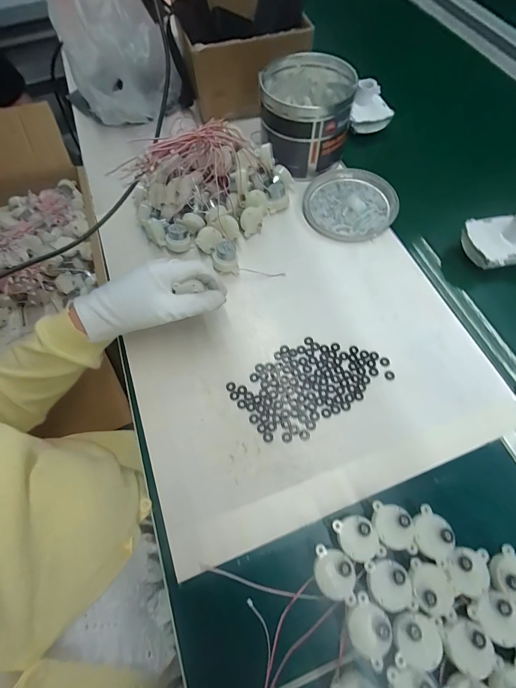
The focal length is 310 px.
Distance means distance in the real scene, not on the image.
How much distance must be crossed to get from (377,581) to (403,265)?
0.34 m

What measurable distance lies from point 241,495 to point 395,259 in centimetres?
33.9

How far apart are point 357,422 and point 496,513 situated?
140 mm

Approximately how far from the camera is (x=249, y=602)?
0.26 m

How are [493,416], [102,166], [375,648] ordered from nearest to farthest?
[375,648] < [493,416] < [102,166]

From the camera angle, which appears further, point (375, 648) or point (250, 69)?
point (250, 69)

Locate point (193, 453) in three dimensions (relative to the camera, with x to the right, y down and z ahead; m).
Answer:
(-0.065, 0.110, 0.308)

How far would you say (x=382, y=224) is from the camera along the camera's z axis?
428mm

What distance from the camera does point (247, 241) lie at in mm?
421

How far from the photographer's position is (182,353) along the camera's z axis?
351 millimetres

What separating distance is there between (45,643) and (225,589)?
14.3cm

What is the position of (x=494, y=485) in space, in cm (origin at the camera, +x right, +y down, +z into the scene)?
(22.5, 13.5, 29.1)

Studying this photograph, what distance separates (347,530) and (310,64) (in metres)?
0.58

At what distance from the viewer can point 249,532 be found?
282 mm

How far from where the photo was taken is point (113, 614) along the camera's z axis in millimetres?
205

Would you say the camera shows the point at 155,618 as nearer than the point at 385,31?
Yes

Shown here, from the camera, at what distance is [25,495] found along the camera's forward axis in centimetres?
19.0

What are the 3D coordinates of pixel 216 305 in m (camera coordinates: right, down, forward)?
(-0.043, -0.039, 0.317)

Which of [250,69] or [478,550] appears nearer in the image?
[478,550]

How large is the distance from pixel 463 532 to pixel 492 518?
3.4 centimetres

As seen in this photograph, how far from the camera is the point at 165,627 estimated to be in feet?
0.84

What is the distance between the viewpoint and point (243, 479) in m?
0.30

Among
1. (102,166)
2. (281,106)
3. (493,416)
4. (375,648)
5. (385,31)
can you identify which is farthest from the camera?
(385,31)
